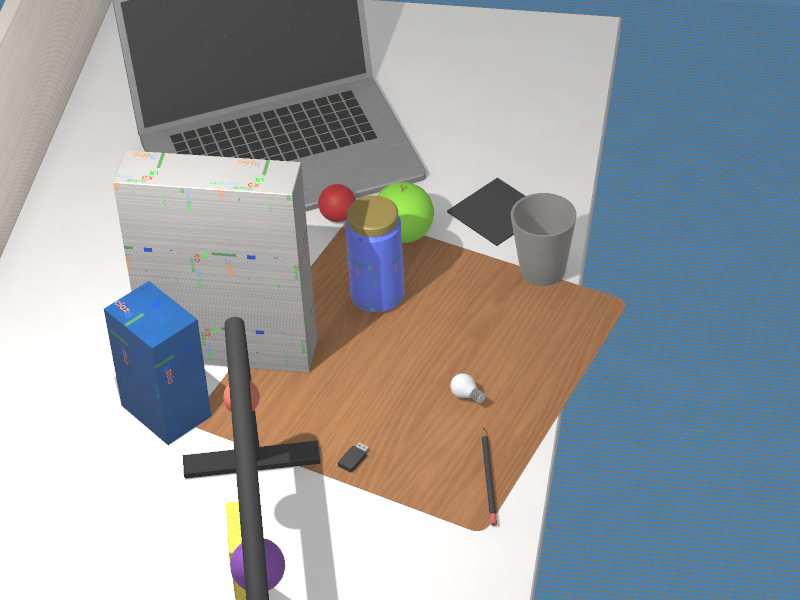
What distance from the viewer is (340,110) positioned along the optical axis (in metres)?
3.005

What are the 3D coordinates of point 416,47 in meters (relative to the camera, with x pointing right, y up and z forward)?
(0.024, 0.363, 3.120)

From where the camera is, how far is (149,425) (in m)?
2.595

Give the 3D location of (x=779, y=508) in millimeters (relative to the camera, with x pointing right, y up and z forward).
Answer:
(577, -317, 3307)

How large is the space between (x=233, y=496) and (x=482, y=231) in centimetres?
53.4

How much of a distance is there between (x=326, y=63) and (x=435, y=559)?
0.859 metres

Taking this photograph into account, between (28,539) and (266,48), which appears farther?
(266,48)

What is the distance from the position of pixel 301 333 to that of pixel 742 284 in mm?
1260

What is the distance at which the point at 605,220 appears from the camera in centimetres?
378.9

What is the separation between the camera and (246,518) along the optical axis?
2.183m

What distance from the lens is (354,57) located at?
303.1 centimetres

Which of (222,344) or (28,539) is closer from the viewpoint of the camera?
(28,539)

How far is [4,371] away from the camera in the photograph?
268.3cm

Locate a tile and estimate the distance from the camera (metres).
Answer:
[489,211], 2.857 metres

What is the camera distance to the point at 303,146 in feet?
9.682

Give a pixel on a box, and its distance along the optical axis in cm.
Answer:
(223, 248), 253.3 cm

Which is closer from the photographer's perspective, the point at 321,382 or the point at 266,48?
the point at 321,382

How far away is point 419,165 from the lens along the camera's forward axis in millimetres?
2915

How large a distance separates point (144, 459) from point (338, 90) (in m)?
0.705
